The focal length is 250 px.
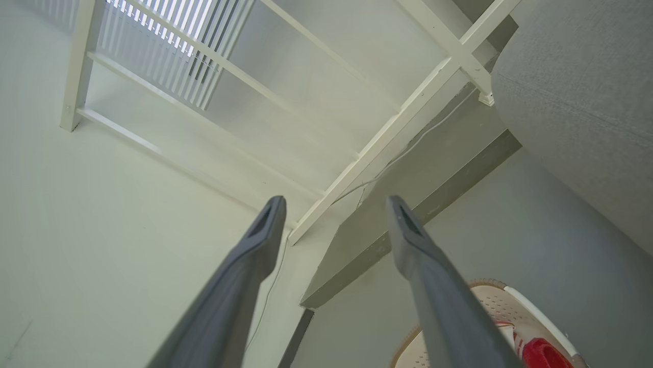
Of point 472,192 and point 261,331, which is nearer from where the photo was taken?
point 472,192

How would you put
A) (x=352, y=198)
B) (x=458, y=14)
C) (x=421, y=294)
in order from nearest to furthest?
(x=421, y=294) → (x=458, y=14) → (x=352, y=198)

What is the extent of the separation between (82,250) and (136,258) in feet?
0.482

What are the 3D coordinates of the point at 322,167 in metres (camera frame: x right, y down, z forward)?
(-0.015, -0.068, 1.086)

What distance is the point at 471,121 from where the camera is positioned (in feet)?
2.336

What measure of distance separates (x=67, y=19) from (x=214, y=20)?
1.908 feet

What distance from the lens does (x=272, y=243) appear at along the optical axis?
0.089 m

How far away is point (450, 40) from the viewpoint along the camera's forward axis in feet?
2.005

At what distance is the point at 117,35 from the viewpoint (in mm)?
757

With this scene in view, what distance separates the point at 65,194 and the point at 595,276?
1280mm

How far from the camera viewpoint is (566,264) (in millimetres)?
417

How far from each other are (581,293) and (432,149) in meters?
0.513

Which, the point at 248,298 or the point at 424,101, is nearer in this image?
the point at 248,298

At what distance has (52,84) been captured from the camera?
74.7 centimetres

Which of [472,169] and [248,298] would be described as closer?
[248,298]

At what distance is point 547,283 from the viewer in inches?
16.79

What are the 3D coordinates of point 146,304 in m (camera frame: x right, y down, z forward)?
(-0.588, 0.399, 0.800)

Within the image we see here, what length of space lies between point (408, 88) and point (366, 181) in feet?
1.279

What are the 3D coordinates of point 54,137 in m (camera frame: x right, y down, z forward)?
(-0.843, -0.142, 0.738)

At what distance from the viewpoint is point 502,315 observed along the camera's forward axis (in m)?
0.402

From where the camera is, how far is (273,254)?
90 mm

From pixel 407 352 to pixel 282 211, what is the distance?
1.569 feet

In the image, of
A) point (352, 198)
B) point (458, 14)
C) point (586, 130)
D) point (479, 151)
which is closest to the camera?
point (586, 130)
